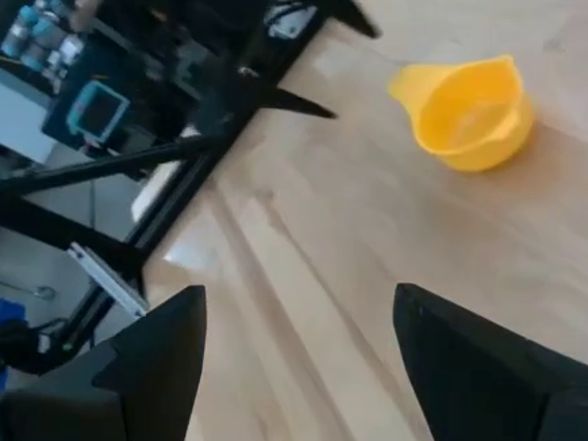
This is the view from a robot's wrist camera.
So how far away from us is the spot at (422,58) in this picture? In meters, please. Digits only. 0.402
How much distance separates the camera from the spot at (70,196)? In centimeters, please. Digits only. 437.2
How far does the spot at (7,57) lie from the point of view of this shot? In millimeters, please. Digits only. 2165
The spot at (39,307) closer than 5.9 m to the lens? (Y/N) Y
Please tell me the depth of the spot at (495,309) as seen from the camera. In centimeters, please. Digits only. 26.8
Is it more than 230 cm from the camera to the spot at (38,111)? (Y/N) Y
